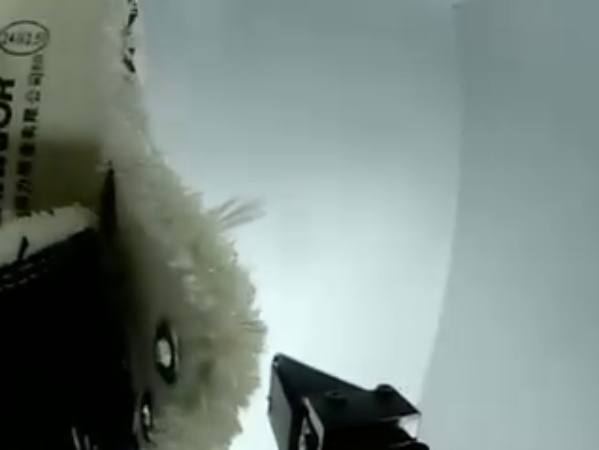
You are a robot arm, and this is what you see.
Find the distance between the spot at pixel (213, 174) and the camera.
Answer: 14.2 cm
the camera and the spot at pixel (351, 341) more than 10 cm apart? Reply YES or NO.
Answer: YES
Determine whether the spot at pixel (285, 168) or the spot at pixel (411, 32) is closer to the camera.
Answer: the spot at pixel (285, 168)
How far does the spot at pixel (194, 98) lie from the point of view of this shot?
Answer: 13.5 cm
